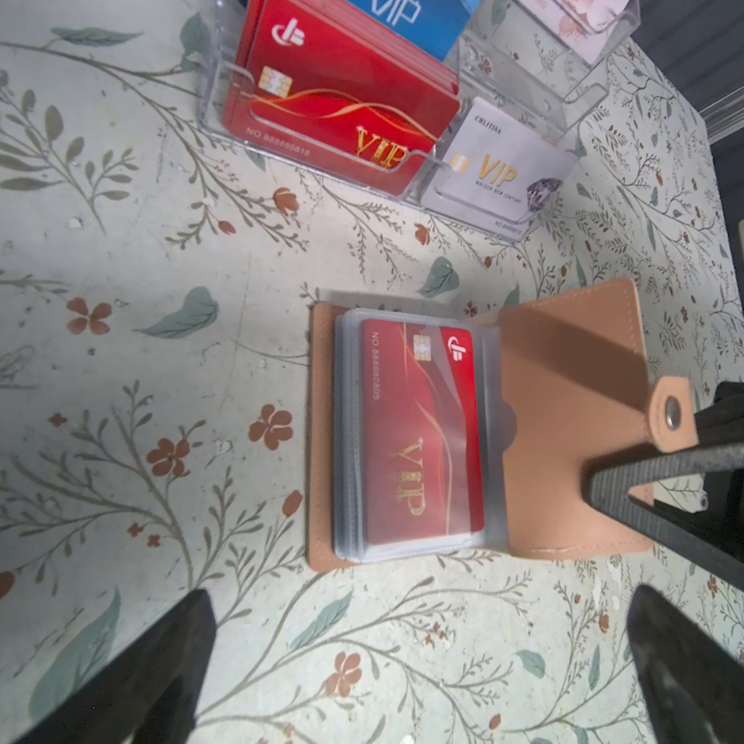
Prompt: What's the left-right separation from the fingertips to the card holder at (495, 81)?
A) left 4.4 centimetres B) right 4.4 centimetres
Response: B)

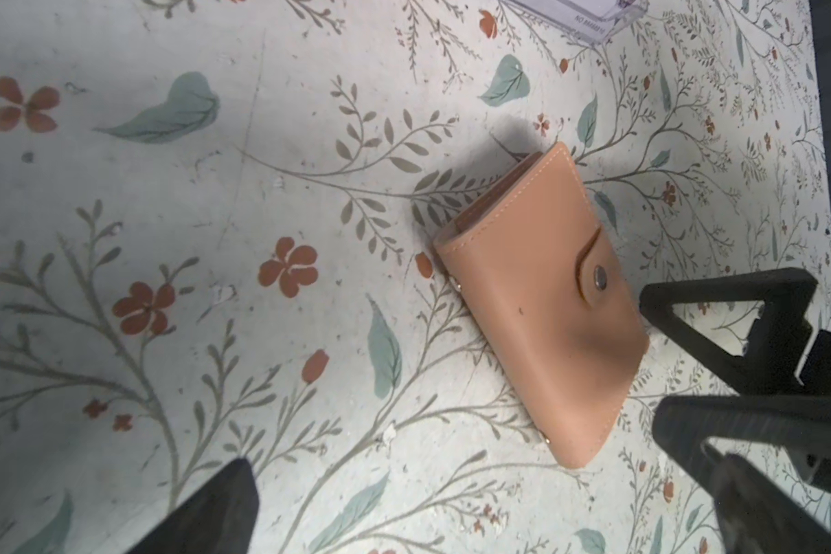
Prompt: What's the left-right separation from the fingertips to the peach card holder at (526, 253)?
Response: Right 1.8 centimetres.

